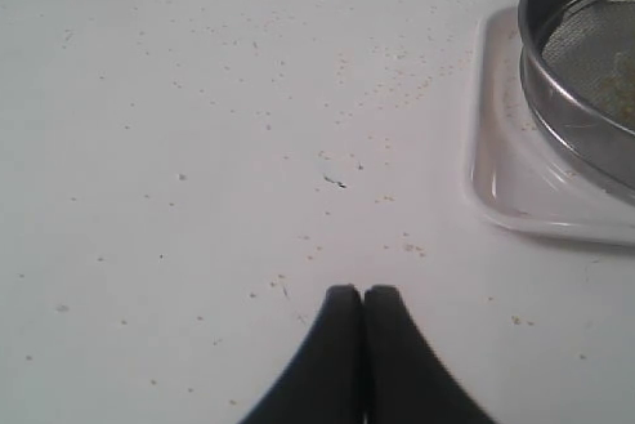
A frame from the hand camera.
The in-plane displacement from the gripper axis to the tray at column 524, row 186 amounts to 8cm to the right and 5cm down.
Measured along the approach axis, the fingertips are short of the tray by 19cm.
